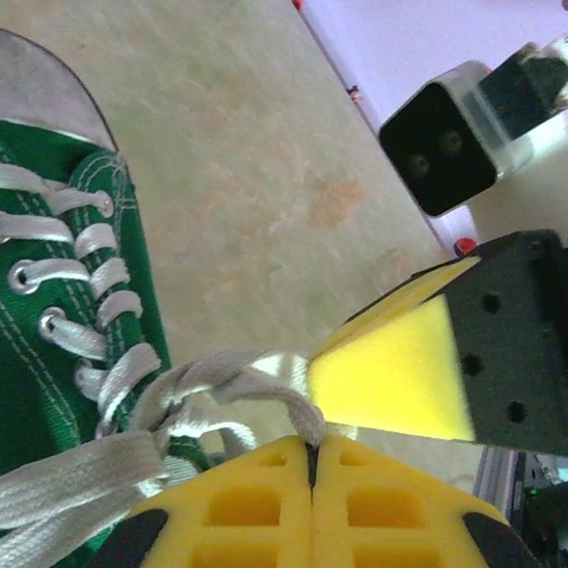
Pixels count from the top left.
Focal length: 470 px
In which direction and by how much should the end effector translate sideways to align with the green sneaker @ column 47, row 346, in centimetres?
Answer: 7.2 centimetres left
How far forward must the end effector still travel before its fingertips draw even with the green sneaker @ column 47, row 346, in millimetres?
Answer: Around 32 millimetres
